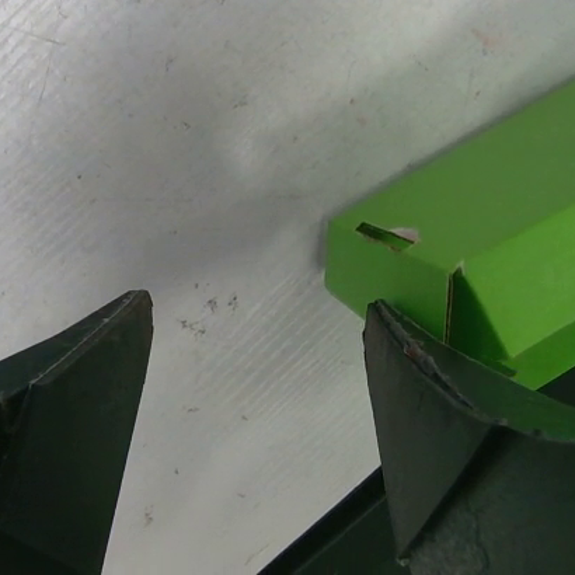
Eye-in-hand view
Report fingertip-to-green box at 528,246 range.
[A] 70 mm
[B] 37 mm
[A] 70 mm
